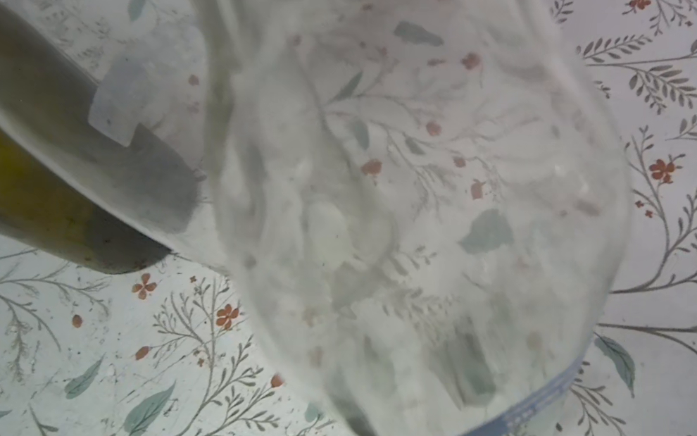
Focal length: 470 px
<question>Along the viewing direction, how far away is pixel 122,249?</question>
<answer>29.2 cm</answer>
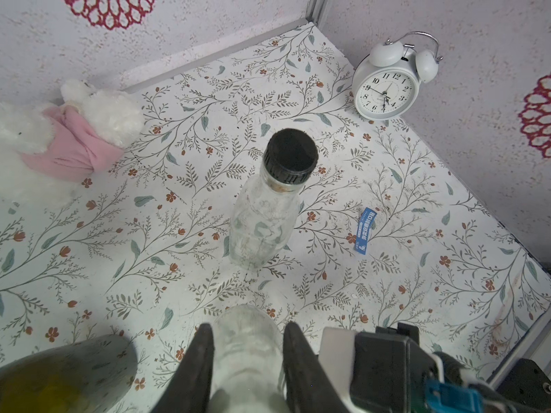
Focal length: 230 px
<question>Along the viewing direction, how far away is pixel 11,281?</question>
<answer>28.4 cm</answer>
